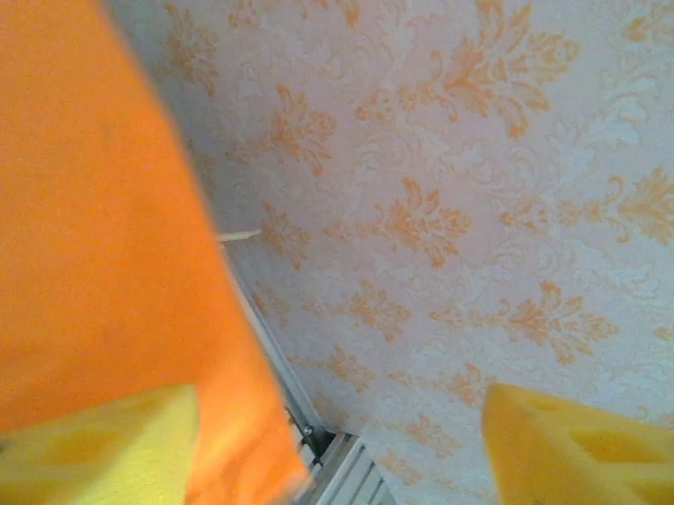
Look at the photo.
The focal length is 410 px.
Camera distance of the spot at pixel (x=164, y=396)? Answer in a sentence. The spot at pixel (x=164, y=396) sits about 8.3cm away.
Give me the depth of the spot at pixel (x=434, y=28). Answer in a sentence. I'd estimate 17.5cm.
Depth reading at the spot at pixel (x=407, y=75)? Answer in a sentence. I'd say 19.2cm.
Estimate how far from the lens the spot at pixel (x=546, y=400) is. Tell me briefly. 8.1cm from the camera.
